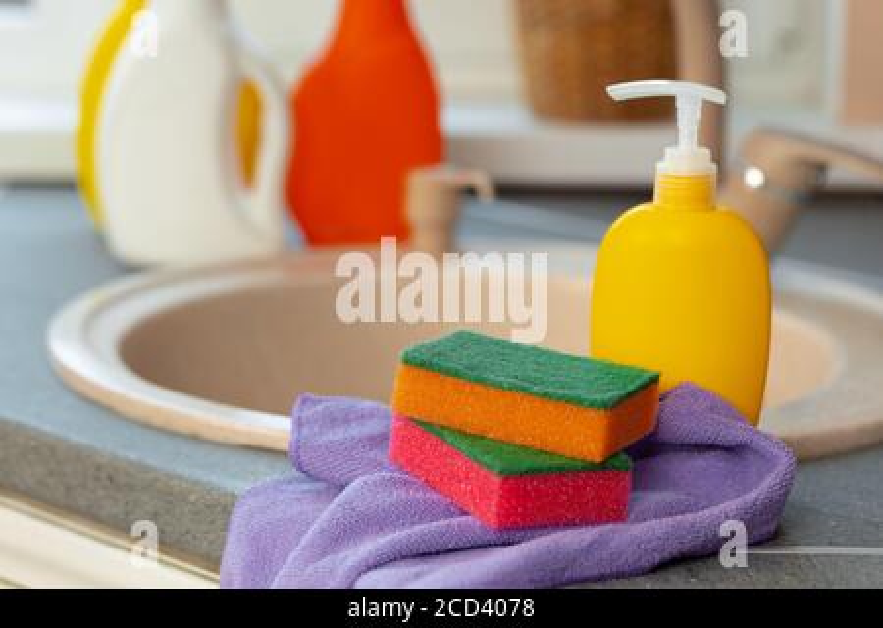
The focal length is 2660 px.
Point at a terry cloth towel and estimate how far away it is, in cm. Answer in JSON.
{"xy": [454, 546], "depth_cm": 99.0}
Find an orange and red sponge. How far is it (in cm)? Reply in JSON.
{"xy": [526, 395], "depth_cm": 98.0}
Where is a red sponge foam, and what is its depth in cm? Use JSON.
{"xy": [509, 489], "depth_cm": 98.3}
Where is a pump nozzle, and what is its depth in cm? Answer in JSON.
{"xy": [685, 120], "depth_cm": 105.6}
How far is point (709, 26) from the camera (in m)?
1.341
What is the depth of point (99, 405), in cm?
124.0
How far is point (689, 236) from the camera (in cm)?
105.7
